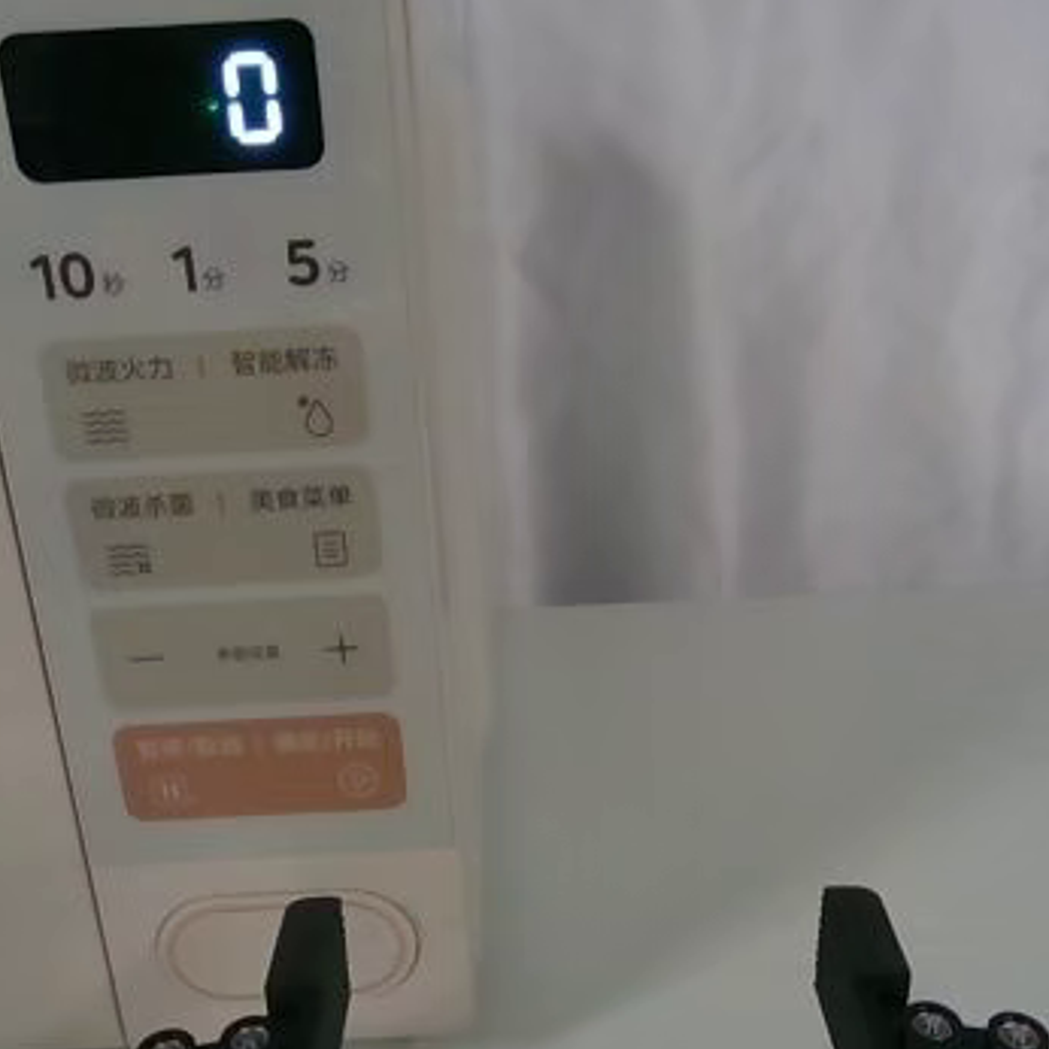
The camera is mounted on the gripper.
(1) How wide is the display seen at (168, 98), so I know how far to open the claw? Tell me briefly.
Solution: Just about 23 mm.
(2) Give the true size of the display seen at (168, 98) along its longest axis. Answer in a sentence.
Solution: My estimate is 52 mm.
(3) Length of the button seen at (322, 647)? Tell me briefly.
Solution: Around 57 mm, longest side.
